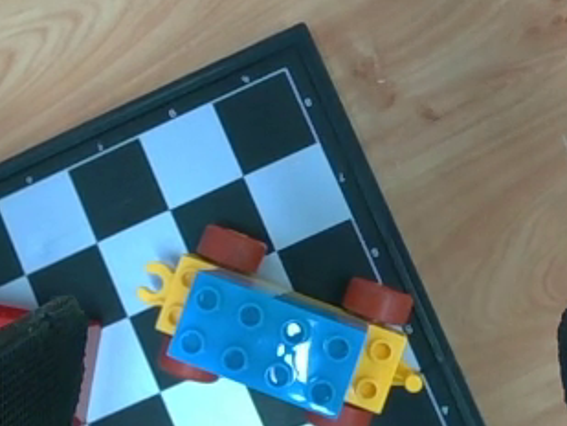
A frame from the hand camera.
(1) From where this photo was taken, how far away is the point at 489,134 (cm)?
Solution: 35 cm.
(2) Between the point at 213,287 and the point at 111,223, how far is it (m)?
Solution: Roughly 0.09 m.
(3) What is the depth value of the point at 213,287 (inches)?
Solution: Roughly 11 in.
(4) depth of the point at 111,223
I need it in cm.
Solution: I'd say 35 cm.
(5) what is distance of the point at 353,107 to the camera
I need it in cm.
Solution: I'd say 36 cm.
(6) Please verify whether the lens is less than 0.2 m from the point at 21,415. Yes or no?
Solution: Yes
